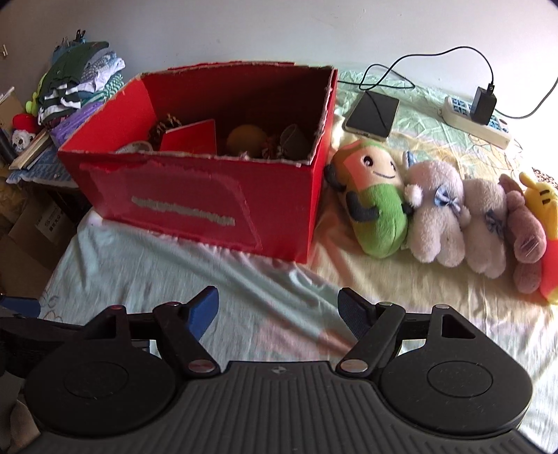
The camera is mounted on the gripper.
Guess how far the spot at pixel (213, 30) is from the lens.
~54.9 centimeters
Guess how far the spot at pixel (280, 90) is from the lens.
~30.2 centimeters
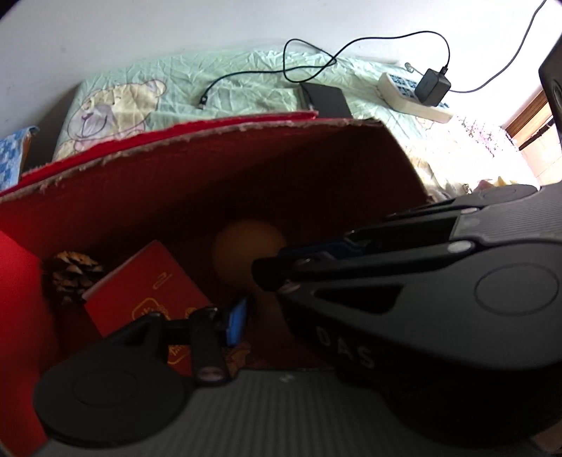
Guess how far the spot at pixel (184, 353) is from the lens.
~15.2 centimeters
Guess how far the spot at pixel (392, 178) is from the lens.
~17.0 centimeters
